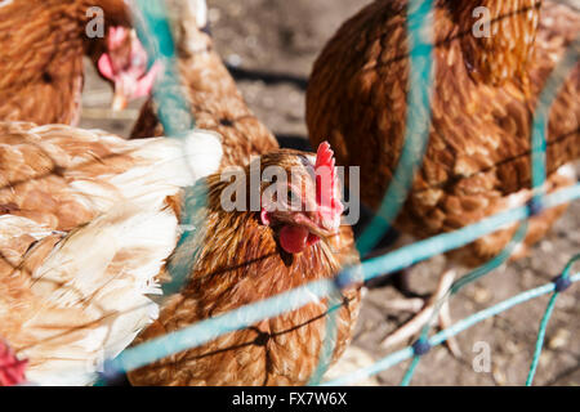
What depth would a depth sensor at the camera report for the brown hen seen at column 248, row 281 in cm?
43.8 cm
